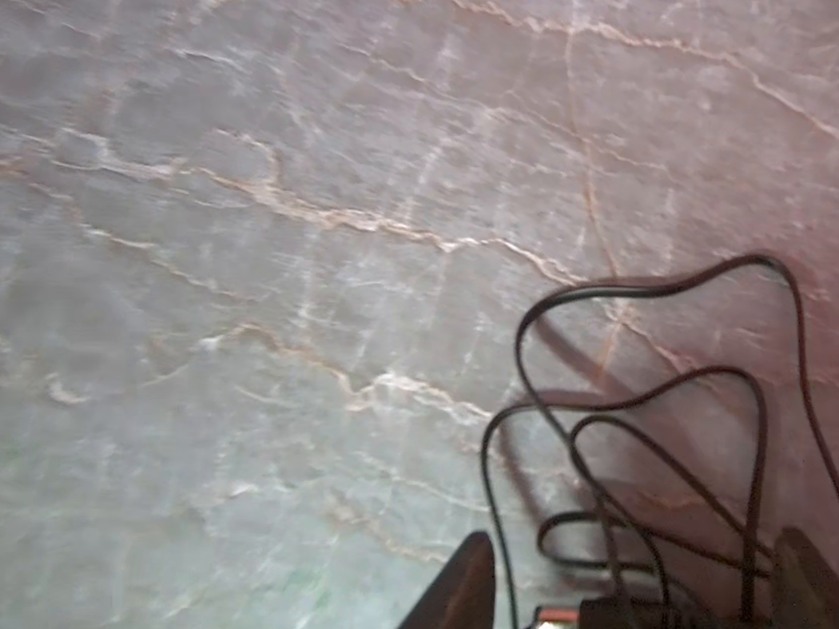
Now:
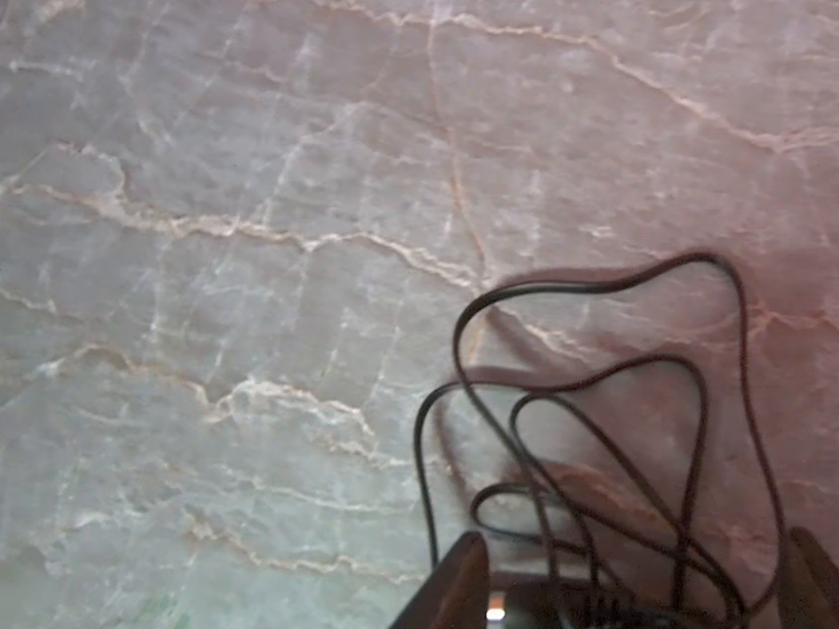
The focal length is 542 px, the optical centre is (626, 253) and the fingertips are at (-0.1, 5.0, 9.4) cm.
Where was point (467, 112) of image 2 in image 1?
[603, 124]
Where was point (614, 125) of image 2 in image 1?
[752, 148]
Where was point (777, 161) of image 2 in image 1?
out of view
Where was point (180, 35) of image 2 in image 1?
[330, 30]
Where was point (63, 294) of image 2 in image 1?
[222, 274]
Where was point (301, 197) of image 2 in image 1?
[440, 199]
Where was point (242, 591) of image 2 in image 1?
[378, 575]
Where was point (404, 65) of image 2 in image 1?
[542, 73]
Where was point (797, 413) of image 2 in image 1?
out of view
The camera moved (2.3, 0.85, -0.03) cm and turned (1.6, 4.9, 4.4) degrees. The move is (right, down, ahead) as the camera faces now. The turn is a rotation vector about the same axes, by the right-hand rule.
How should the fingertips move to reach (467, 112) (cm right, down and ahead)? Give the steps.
Match in image 1: (603, 124)
Lens distortion: small
Without the rotation = (603, 124) rotated by (-1.6, -4.9, -4.4) degrees = (547, 143)
Parallax in x = 547 - 467 = 80 px
Pixels from centre = 547 - 626 = -79 px
Depth = (focal length · move right - pixels from centre · move ahead) / parallax = (542 · 2.3 - (-79) · (-0.03)) / 80 = (1246.6 - 2.37) / 80 = 1244.23 / 80 = 15.6 cm
Right of the camera ≈ -4.6 cm
Down from the camera ≈ -3.8 cm
Offset = (right, down, depth) - fingertips = (-4.6, -3.8, 15.6) - (-0.1, 5.0, 9.4) = (-4.5, -8.8, 6.2) cm
Between the fingers? no
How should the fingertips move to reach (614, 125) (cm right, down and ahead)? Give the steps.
Match in image 1: (752, 148)
Lens distortion: small
Without the rotation = (752, 148) rotated by (-1.6, -4.9, -4.4) degrees = (696, 158)
Parallax in x = 696 - 614 = 82 px
Pixels from centre = 696 - 626 = 70 px
Depth = (focal length · move right - pixels from centre · move ahead) / parallax = (542 · 2.3 - 70 · (-0.03)) / 82 = (1246.6 - (-2.1)) / 82 = 1248.7 / 82 = 15.2 cm
Right of the camera ≈ -0.3 cm
Down from the camera ≈ -3.4 cm
Offset = (right, down, depth) - fingertips = (-0.3, -3.4, 15.2) - (-0.1, 5.0, 9.4) = (-0.2, -8.4, 5.8) cm
Between the fingers? no
